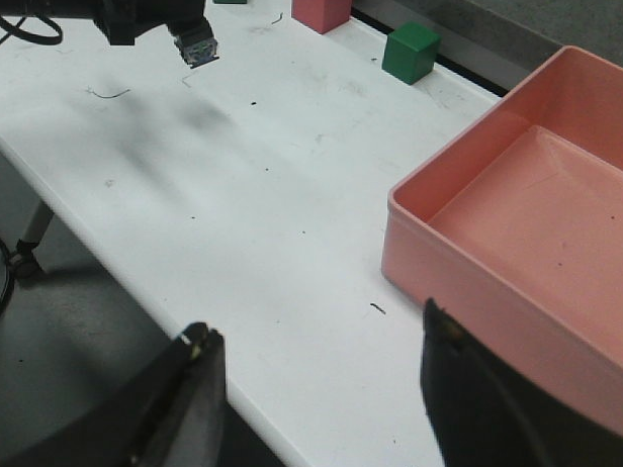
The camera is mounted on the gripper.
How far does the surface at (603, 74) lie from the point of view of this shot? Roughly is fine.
20 in
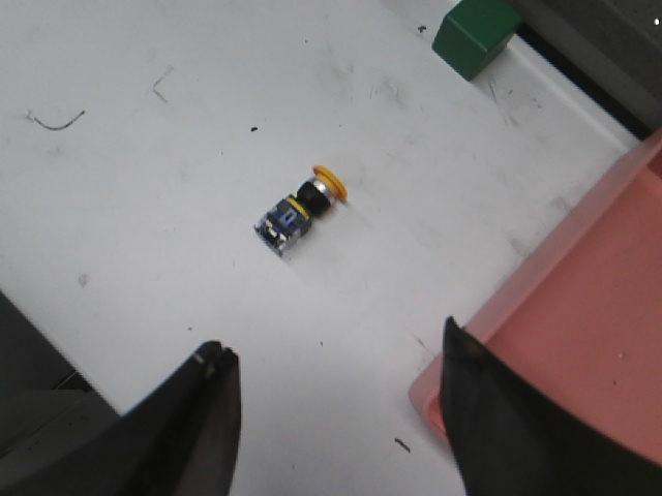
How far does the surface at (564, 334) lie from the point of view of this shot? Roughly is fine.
17 in
